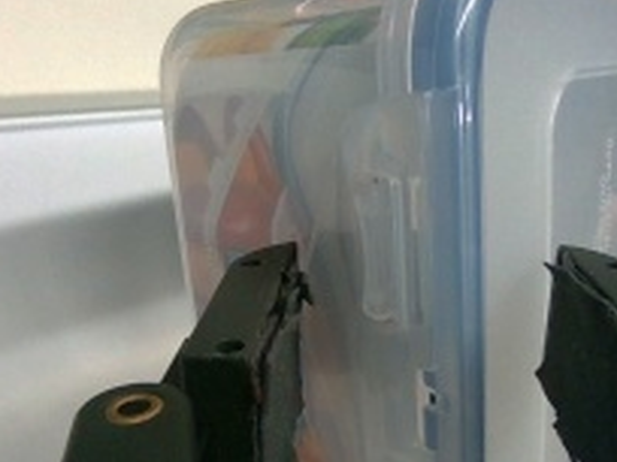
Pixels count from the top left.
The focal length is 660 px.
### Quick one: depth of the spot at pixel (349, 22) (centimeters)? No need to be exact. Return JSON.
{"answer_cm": 12}

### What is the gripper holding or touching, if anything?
Can't tell if it's touching anything; its jaws are apart

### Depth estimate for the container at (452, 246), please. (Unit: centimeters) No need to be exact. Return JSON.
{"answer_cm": 9}

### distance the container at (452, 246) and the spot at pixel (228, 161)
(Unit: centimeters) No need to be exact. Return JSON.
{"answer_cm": 7}

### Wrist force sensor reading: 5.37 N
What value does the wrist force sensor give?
5.37 N

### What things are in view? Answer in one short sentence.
A clear plastic container with a blue edge and colourful things inside, two black gripper fingers, and a pale background.

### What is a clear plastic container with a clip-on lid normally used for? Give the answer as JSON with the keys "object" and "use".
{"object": "clear plastic container", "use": "storing things"}

